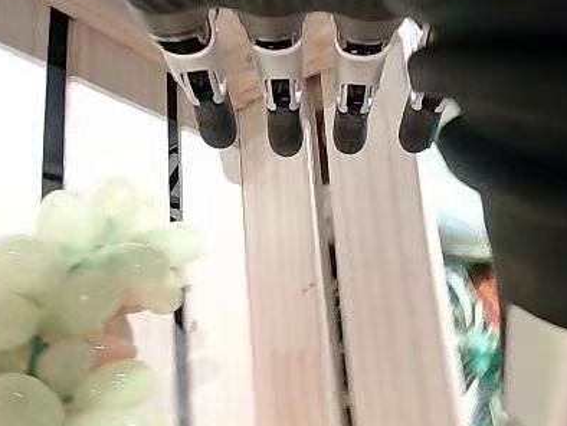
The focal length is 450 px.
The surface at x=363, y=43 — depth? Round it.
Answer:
That's 13 cm.
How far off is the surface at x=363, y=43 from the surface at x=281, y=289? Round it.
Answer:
Somewhere around 20 cm.
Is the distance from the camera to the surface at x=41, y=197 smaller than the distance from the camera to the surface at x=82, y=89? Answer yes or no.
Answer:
yes
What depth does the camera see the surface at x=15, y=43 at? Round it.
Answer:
I'd say 22 cm.
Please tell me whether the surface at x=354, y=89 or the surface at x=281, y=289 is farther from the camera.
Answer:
The surface at x=281, y=289.
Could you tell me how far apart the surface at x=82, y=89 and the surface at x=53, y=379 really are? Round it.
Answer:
Just about 15 cm.
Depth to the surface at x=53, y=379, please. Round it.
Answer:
Roughly 16 cm.
